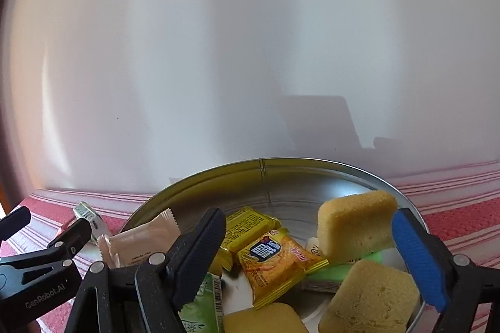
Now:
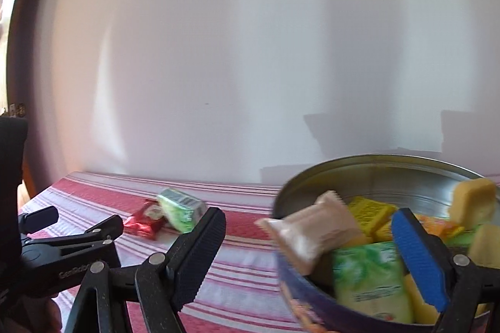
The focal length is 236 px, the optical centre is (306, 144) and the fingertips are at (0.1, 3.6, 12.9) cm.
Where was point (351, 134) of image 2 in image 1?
[244, 138]
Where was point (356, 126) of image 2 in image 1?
[251, 127]
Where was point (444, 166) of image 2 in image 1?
[347, 169]
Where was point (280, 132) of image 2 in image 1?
[178, 140]
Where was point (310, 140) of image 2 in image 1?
[208, 145]
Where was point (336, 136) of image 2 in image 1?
[232, 140]
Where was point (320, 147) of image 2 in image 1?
[218, 153]
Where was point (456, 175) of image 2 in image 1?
[358, 180]
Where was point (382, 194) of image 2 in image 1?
[283, 202]
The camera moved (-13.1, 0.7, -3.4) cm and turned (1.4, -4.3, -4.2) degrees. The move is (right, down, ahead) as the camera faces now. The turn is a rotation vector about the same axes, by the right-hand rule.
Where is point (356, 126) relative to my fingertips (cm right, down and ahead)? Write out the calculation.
Same point in image 1: (251, 127)
Lens distortion: small
With the camera's turn undone = (251, 127) rotated by (-1.4, 4.3, 4.2) degrees = (271, 130)
Disparity in x = 271 − 356 = -85 px
Pixels from centre = 271 − 306 = -35 px
Depth = (focal length × move right − pixels from centre × move ahead) ÷ disparity = (236 × (-13.1) − (-35) × (-3.4)) ÷ (-85) = (-3091.6 − 119) ÷ (-85) = -3210.6 ÷ (-85) = 37.8 cm
Right of the camera = (x − centre x) × depth ÷ focal length = (356 − 306) × 37.8 ÷ 236 = 8.0 cm
Down from the camera = (y − centre y) × depth ÷ focal length = (126 − 144) × 37.8 ÷ 236 = -2.9 cm
From the fingertips = (right, down, depth) − fingertips = (8.0, -2.9, 37.8) − (0.1, 3.6, 12.9) = (7.9, -6.5, 24.9) cm
Between the fingers? no
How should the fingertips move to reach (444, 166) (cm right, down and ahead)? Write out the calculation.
Same point in image 1: (347, 169)
Lens distortion: too large to triangulate
Depth by eye ≈ 28.7 cm
Right of the camera ≈ 19.1 cm
Down from the camera ≈ 3.0 cm
From the fingertips = (right, down, depth) − fingertips = (19.1, 3.0, 28.7) − (0.1, 3.6, 12.9) = (19.0, -0.6, 15.8) cm
Between the fingers? no
